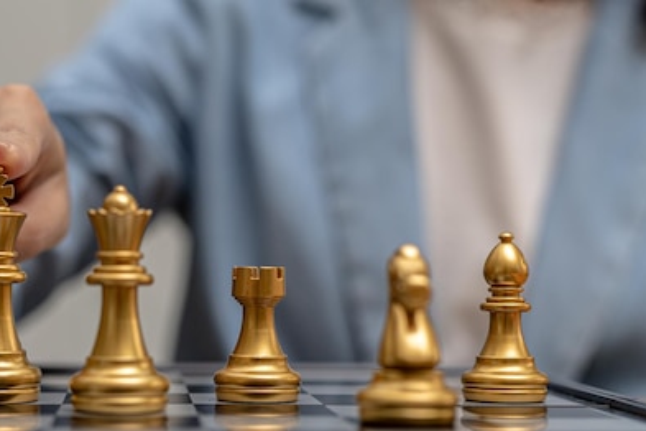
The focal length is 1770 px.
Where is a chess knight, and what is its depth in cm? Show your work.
Location: (408, 354)
Edge pixels: (406, 425), (410, 244)
Size in pixels = √((410 - 406)² + (425 - 244)²) = 181 px
Real size ≈ 5.5 cm
Distance = focal length · real size / size in pixels = 1770 · 5.5 / 181 = 53.8 cm
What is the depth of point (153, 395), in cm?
56.0
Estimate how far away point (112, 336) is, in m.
0.577
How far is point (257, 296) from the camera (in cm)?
62.9
